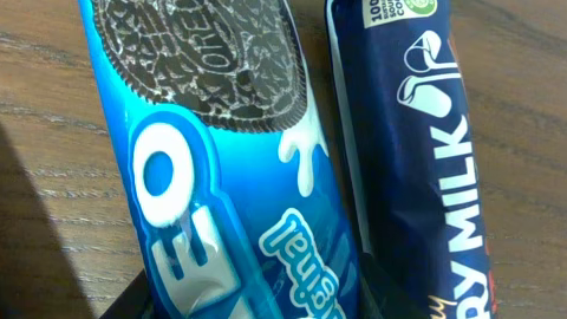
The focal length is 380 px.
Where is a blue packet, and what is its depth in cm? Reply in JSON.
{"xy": [242, 226], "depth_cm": 6.5}
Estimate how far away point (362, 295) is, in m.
0.072
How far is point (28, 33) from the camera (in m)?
0.100
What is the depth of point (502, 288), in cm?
11.8
